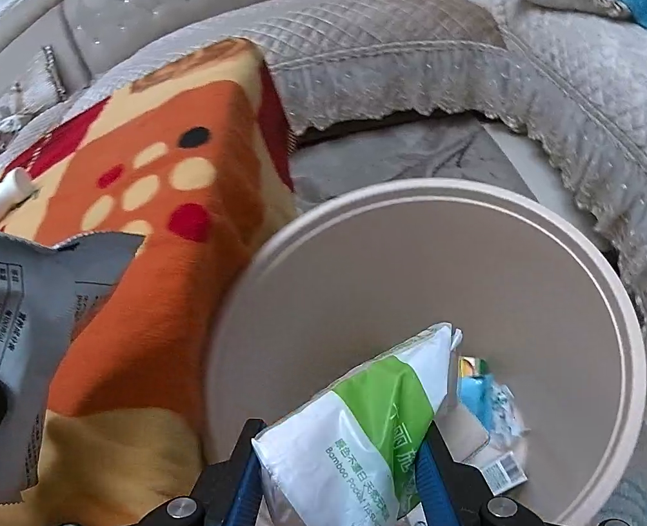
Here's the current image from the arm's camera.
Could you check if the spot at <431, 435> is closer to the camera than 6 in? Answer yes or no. yes
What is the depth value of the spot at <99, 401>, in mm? 148 mm
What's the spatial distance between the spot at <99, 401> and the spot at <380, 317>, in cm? 26.8 cm
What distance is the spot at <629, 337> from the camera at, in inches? 6.5 in
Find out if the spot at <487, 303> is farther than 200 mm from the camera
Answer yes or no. yes
